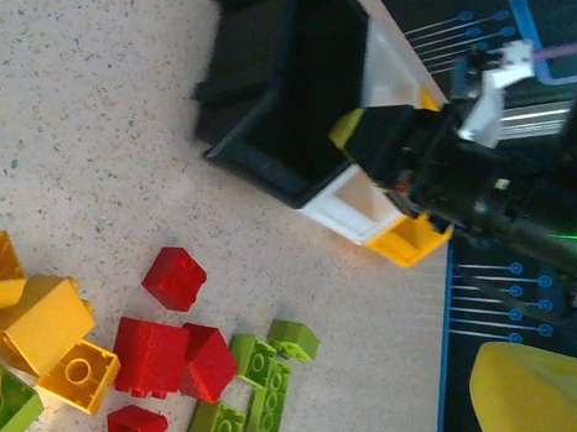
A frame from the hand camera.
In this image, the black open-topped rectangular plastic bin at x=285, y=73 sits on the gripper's right.
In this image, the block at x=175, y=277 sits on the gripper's left.
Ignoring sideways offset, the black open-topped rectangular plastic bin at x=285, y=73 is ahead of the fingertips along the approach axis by 25.0 cm.
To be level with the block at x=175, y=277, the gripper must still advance 18.2 cm.
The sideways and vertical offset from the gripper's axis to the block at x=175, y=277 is 3.8 cm to the left and 12.0 cm down.
